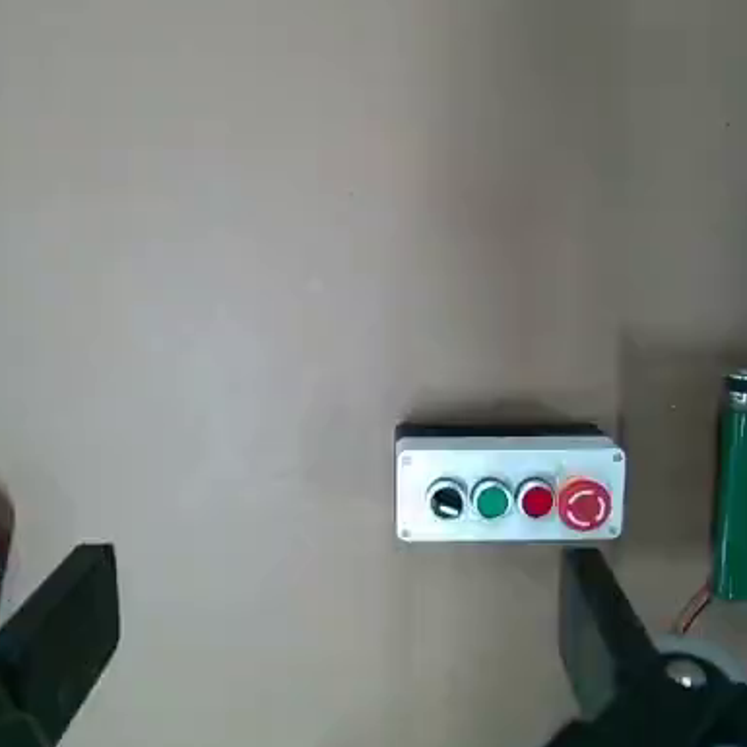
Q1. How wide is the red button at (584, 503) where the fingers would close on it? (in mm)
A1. 38 millimetres

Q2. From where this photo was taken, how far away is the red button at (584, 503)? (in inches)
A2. 21.5 inches

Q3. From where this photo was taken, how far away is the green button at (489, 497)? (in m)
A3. 0.552 metres

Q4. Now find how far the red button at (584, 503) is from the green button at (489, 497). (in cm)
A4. 6.9 centimetres

